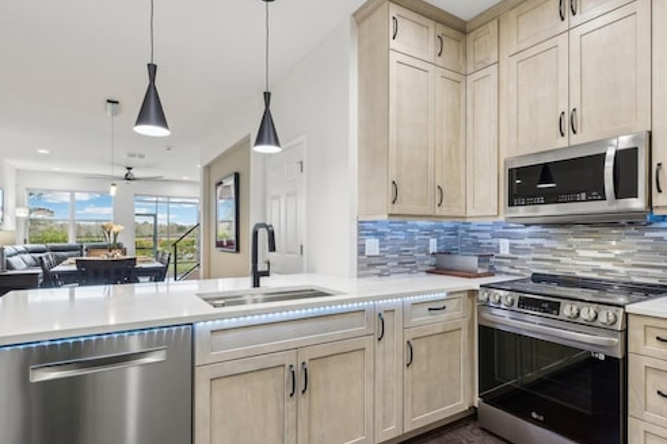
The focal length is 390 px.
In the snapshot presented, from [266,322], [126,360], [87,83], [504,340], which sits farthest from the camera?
[87,83]

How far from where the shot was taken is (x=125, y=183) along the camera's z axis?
33.9 ft

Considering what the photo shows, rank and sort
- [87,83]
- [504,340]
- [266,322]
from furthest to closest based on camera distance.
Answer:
1. [87,83]
2. [504,340]
3. [266,322]

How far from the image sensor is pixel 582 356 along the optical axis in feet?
6.29

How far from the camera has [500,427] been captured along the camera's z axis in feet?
7.50

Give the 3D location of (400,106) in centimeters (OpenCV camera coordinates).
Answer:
(43, -74, 259)

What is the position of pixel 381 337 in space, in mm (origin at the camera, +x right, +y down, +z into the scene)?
(258, 626, 2098)

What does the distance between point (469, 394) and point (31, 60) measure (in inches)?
176

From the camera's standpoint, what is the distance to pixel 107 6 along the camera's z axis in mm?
2715

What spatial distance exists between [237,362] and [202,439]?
0.33 metres

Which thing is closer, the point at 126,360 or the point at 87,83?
the point at 126,360

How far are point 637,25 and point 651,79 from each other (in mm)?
302

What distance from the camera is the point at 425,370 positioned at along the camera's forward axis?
7.47 feet

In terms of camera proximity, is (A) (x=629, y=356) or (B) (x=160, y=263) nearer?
(A) (x=629, y=356)

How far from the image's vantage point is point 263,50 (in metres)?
3.38

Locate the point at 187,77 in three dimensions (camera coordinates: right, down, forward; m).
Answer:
(-1.45, -1.43, 3.99)

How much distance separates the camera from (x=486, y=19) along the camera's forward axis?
285 centimetres

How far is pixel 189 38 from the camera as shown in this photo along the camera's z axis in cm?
318

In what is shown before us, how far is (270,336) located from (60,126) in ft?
18.6

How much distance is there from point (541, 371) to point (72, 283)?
6.27 metres

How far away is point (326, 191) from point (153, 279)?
4504 millimetres

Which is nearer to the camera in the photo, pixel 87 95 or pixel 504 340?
pixel 504 340

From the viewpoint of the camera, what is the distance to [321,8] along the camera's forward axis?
2771 millimetres
